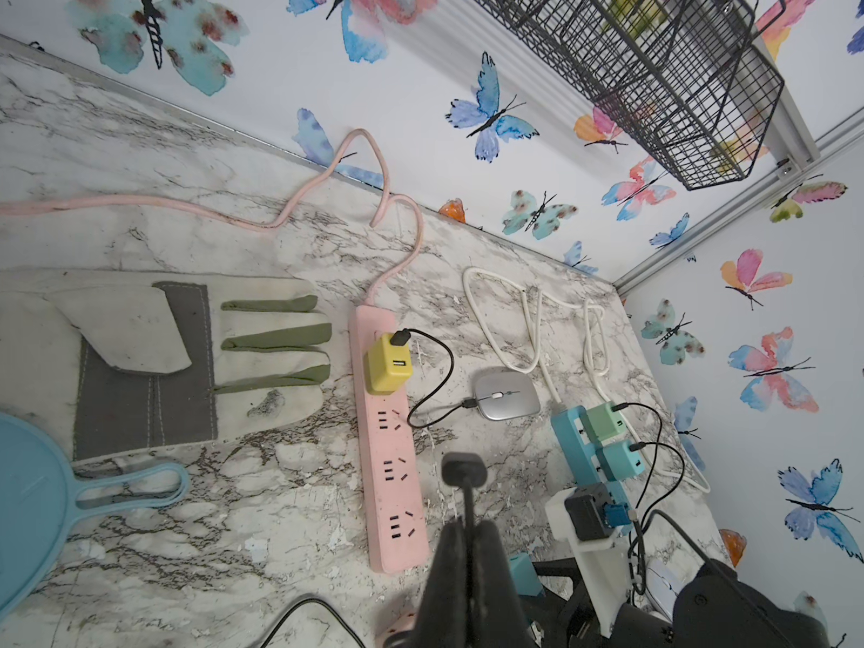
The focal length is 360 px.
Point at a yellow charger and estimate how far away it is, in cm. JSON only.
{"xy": [387, 364], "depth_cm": 30.9}
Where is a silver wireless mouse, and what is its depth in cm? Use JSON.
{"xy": [504, 395], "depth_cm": 45.6}
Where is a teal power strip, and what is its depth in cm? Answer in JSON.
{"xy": [567, 438], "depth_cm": 49.9}
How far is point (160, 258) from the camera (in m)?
0.308
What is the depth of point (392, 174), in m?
0.533
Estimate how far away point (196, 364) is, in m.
0.284
